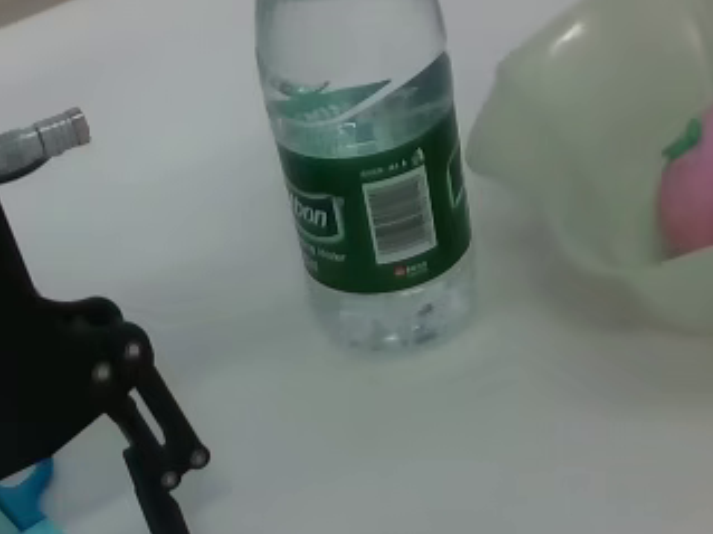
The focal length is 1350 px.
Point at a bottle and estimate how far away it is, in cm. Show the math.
Position in the image: (365, 128)
Edge pixels: (266, 109), (453, 86)
Apparent size = √((453 - 266)² + (109 - 86)²) = 188 px
True size ≈ 5.8 cm
Distance = focal length × true size / apparent size = 1350 × 5.8 / 188 = 41.6 cm
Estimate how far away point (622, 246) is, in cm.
47.4
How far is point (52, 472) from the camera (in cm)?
45.9
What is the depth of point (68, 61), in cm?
71.3
